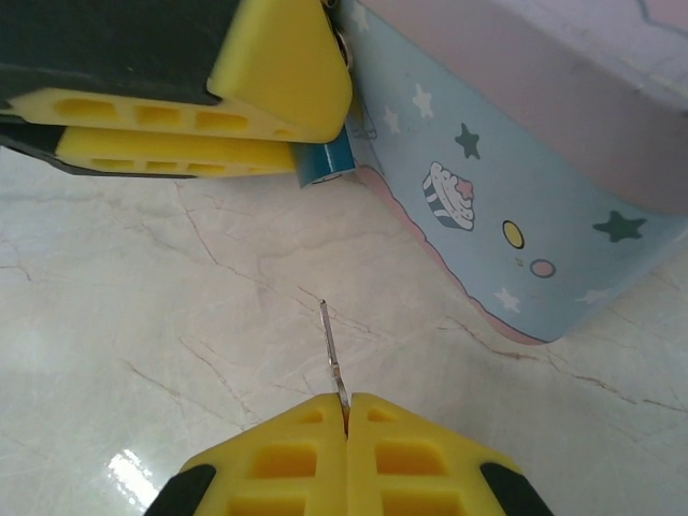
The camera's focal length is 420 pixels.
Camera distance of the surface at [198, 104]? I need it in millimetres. Looks like 72 millimetres.
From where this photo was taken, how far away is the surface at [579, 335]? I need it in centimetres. Depth: 13.0 centimetres.
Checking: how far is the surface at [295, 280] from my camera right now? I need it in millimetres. It's roughly 157 millimetres from the lens.
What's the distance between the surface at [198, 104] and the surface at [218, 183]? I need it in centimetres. approx 11.4 centimetres
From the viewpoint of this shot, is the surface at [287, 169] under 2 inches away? No
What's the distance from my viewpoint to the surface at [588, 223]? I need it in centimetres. Somewhere near 7.0 centimetres.
